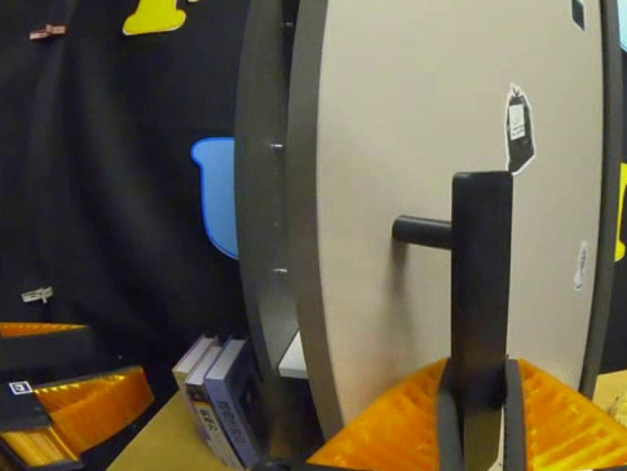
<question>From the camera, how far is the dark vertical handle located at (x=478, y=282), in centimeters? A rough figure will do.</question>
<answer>The depth is 11 cm.</answer>
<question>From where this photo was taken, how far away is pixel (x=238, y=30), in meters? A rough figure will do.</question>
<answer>The depth is 0.78 m.</answer>
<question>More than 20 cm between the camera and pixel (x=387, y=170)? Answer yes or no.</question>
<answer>no</answer>
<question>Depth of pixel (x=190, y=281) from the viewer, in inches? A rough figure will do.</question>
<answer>Close to 35 in.</answer>
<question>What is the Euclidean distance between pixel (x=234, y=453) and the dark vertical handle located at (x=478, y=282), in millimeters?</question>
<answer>roughly 634 mm</answer>
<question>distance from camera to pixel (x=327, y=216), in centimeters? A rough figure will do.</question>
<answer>About 11 cm from the camera.</answer>
